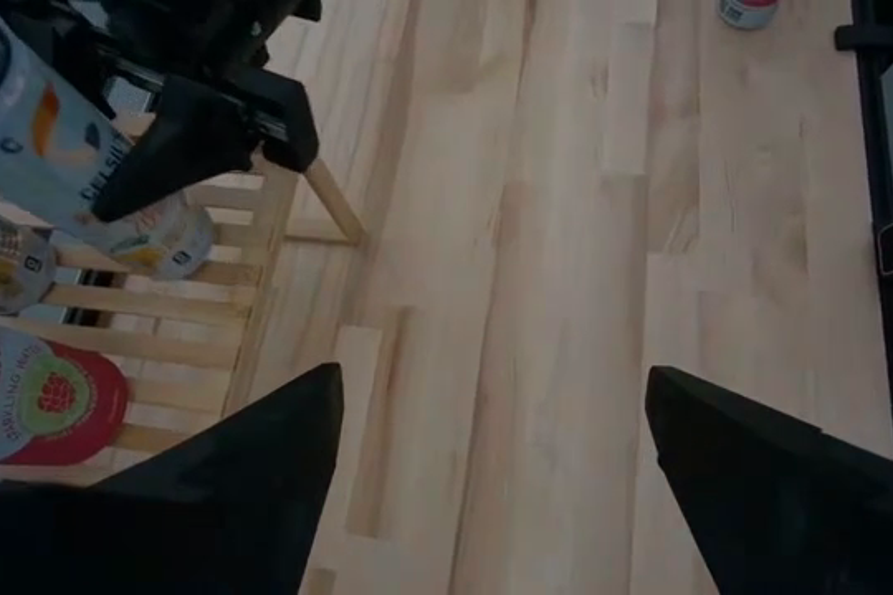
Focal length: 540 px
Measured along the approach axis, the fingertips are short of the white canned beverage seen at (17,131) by 116 mm.
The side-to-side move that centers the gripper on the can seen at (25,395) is 214 mm to the left.
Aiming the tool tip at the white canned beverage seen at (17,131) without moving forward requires 179 mm to the left and 48 mm up.
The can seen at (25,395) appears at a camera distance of 250 mm.
